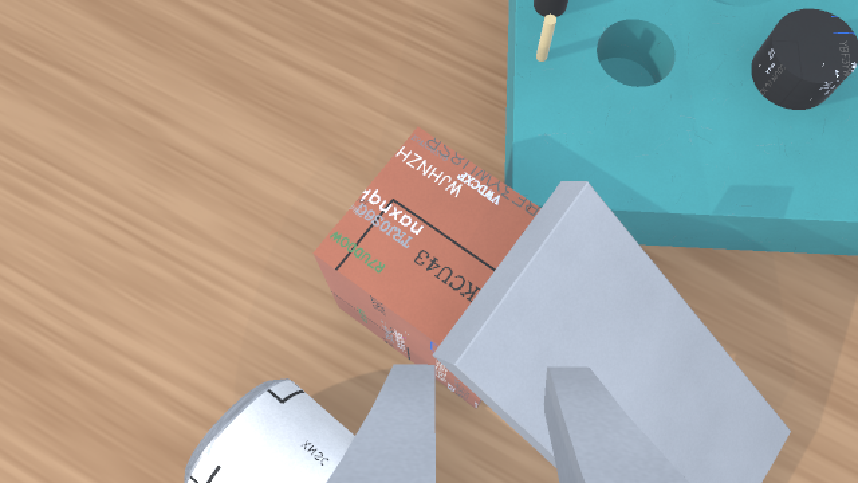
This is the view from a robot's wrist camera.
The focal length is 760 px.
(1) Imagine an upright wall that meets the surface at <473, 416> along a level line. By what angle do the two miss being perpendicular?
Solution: about 0 deg
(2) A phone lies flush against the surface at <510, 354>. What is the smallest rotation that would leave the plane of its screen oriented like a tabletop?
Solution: about 38 deg
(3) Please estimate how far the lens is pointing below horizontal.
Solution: about 71 deg
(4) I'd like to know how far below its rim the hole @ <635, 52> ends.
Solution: about 0.03 m
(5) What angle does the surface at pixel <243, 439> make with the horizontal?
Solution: about 5 deg
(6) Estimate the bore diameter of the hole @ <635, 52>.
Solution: about 0.03 m
